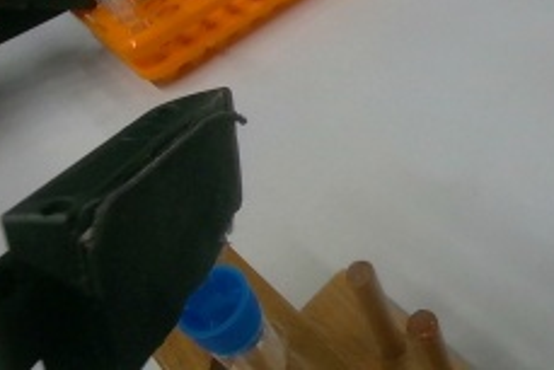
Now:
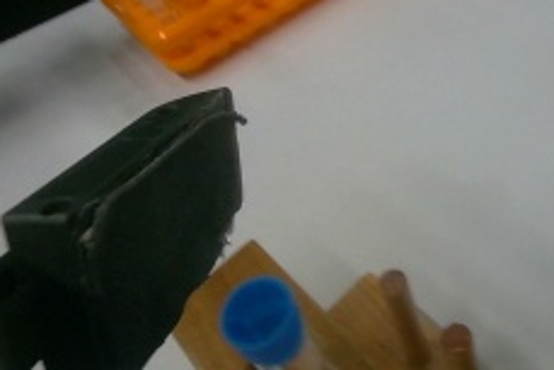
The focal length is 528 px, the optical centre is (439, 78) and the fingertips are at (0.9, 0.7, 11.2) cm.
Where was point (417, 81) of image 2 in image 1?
[392, 80]
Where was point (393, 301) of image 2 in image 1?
[360, 291]
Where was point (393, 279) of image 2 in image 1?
[360, 270]
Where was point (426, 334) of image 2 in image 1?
[399, 325]
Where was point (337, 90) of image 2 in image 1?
[312, 92]
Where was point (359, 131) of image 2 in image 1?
[334, 131]
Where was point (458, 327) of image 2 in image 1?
[424, 313]
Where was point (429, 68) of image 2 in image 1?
[404, 67]
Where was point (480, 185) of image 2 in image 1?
[455, 179]
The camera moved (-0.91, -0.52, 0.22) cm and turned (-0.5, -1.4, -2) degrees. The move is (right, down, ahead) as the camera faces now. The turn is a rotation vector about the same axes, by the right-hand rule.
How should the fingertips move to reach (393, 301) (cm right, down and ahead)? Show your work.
In image 1: (360, 291)
Lens distortion: small
With the camera's turn undone = (360, 291) rotated by (0.5, 1.4, 2) degrees = (366, 282)
Shift in x = 366 - 393 = -27 px
Pixels from centre = 366 - 439 = -73 px
Depth = (focal length * move right - pixels from centre * move ahead) / shift = (528 * (-0.91) - (-73) * 0.22) / (-27) = (-480.48 - (-16.06)) / (-27) = -464.42 / (-27) = 17.2 cm
Right of the camera = (x - centre x) * depth / focal length = (393 - 439) * 17.2 / 528 = -1.5 cm
Down from the camera = (y - centre y) * depth / focal length = (301 - 78) * 17.2 / 528 = 7.3 cm
Offset = (right, down, depth) - fingertips = (-1.5, 7.3, 17.2) - (0.9, 0.7, 11.2) = (-2.4, 6.6, 6.0) cm
Between the fingers? no
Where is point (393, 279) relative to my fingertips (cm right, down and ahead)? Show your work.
In image 1: (360, 270)
Lens distortion: small
With the camera's turn undone = (360, 270) rotated by (0.5, 1.4, 2) degrees = (367, 262)
Shift in x = 367 - 393 = -26 px
Pixels from centre = 367 - 439 = -72 px
Depth = (focal length * move right - pixels from centre * move ahead) / shift = (528 * (-0.91) - (-72) * 0.22) / (-26) = (-480.48 - (-15.84)) / (-26) = -464.64 / (-26) = 17.9 cm
Right of the camera = (x - centre x) * depth / focal length = (393 - 439) * 17.9 / 528 = -1.6 cm
Down from the camera = (y - centre y) * depth / focal length = (279 - 78) * 17.9 / 528 = 6.8 cm
Offset = (right, down, depth) - fingertips = (-1.6, 6.8, 17.9) - (0.9, 0.7, 11.2) = (-2.5, 6.1, 6.7) cm
Between the fingers? no
